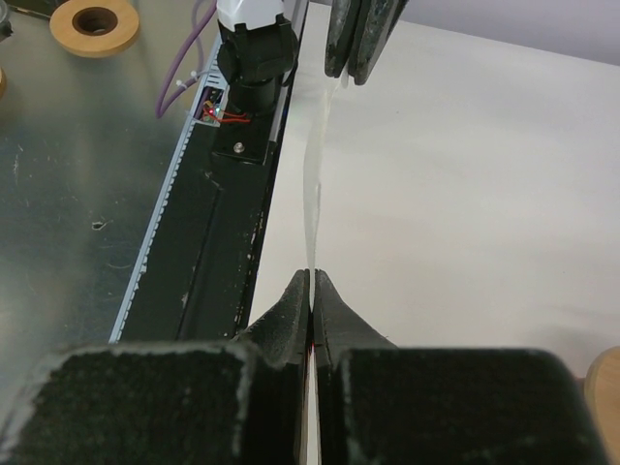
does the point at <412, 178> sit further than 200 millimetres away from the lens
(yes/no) Yes.
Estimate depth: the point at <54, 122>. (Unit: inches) 19.8 inches.
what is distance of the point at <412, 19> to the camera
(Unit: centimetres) 71.3 centimetres.
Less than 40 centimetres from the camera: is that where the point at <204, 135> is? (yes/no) No.
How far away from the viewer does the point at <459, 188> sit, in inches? 21.5 inches.
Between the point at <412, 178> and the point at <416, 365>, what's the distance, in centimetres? 53.4 centimetres.
